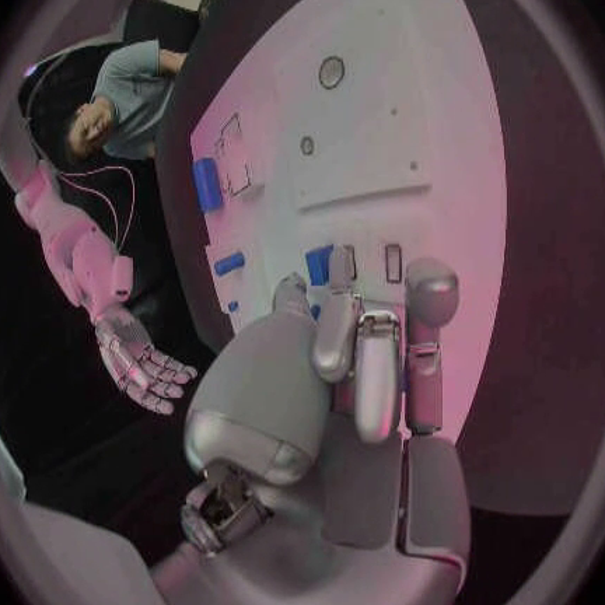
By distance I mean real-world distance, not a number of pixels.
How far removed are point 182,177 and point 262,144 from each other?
0.284m

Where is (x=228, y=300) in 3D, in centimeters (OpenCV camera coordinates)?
(-12.4, -0.3, 30.9)

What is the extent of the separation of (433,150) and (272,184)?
14.7 cm

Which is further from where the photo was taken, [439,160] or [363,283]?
[363,283]

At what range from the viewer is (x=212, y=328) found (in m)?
0.490

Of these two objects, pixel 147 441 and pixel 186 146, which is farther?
pixel 147 441

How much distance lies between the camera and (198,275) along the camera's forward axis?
16.72 inches

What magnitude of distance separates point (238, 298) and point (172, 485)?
747mm

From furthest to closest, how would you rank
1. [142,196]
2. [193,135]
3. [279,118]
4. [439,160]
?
1. [142,196]
2. [193,135]
3. [279,118]
4. [439,160]

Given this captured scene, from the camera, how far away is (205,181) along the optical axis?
0.718 feet

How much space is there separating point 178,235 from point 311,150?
46.8 centimetres

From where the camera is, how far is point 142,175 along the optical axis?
653 millimetres

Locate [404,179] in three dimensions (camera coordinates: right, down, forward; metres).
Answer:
(0.065, -0.063, 0.103)

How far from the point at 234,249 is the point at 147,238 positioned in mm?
843

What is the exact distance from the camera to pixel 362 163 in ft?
0.379

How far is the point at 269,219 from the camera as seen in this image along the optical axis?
0.655 ft

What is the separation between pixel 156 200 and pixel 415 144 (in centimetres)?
105.8

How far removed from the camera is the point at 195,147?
0.252 metres

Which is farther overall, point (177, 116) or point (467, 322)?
point (177, 116)

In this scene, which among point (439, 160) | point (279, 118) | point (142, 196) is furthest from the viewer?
point (142, 196)

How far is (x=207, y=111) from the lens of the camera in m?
0.207

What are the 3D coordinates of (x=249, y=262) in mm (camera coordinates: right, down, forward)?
(-67, -41, 238)

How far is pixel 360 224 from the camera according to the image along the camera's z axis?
5.38 inches
